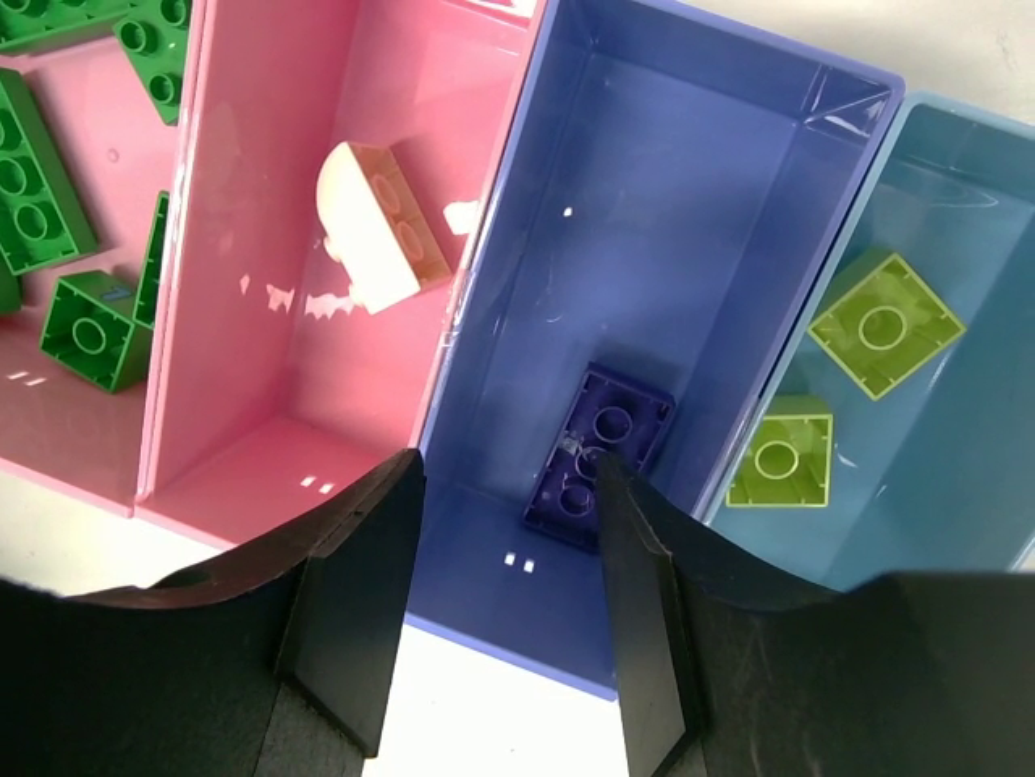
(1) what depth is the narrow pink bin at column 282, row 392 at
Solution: approx. 24.1 cm
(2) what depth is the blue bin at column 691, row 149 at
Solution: approx. 19.7 cm
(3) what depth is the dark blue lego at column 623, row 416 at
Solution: approx. 21.6 cm
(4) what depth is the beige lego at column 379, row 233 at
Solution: approx. 18.6 cm
